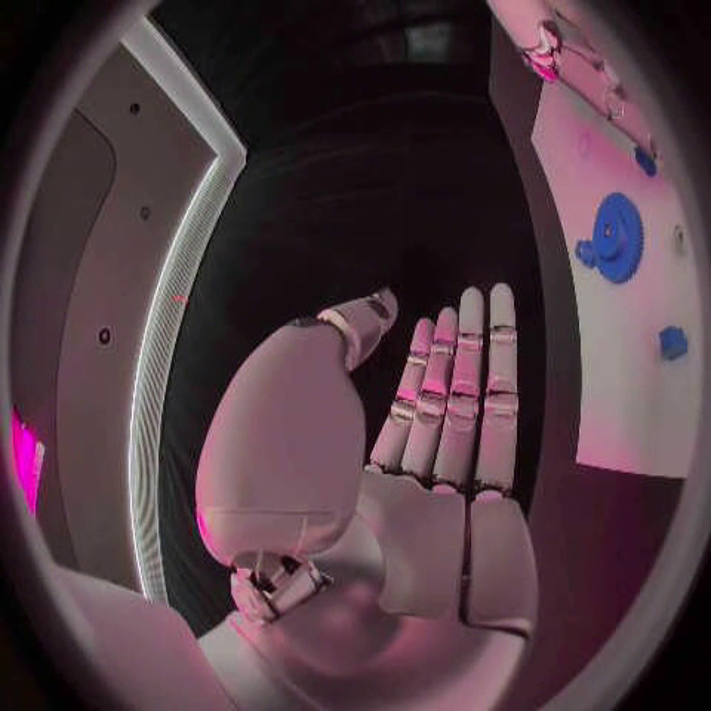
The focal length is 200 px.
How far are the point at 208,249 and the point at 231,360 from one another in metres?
0.76

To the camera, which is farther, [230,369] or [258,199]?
[258,199]

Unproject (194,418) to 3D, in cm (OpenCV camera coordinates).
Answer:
(-66.8, 20.9, 65.4)

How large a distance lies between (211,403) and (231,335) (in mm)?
224

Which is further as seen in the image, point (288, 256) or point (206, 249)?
point (206, 249)

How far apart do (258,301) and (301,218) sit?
32.6cm

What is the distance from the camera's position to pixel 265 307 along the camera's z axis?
0.66m

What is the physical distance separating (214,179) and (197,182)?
135 millimetres

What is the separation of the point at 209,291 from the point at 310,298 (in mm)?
627

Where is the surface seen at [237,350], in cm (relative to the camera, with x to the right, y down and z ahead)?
(-42.9, -1.3, 65.1)

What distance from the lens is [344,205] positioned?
2.244 feet

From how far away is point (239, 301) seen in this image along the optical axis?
71.7cm

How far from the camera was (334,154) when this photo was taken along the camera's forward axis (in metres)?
0.83

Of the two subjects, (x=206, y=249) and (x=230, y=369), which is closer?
(x=230, y=369)

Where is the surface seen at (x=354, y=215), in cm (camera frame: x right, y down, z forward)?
(-1.0, -39.4, 64.9)

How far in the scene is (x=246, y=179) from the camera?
1071 millimetres

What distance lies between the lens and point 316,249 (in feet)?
2.16

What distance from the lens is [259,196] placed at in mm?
924

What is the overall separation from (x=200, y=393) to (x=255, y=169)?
4.058 feet

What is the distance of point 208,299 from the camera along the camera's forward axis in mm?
806

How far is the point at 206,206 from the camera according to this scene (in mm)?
943
